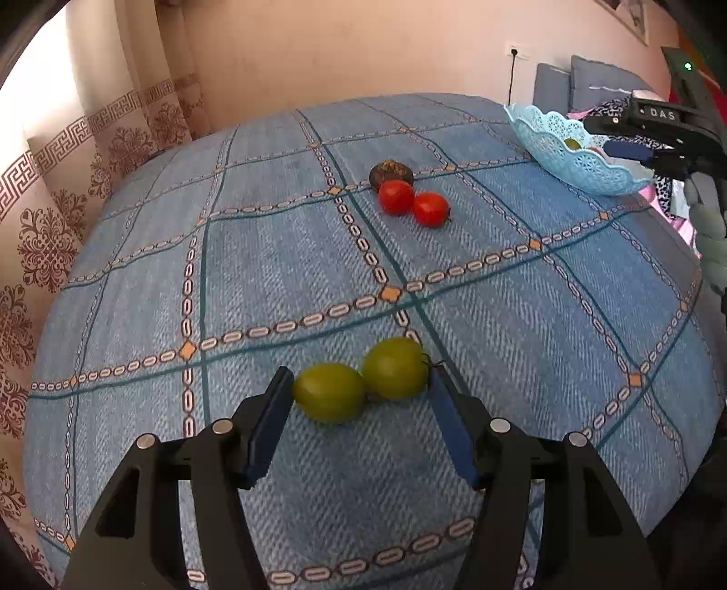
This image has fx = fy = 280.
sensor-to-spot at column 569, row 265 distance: 16.8 centimeters.
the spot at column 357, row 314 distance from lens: 15.5 centimeters.
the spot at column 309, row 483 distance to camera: 10.0 centimeters.
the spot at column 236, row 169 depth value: 28.5 centimeters.
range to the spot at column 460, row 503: 8.9 centimeters.
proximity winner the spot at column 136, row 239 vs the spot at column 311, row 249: The spot at column 311, row 249.
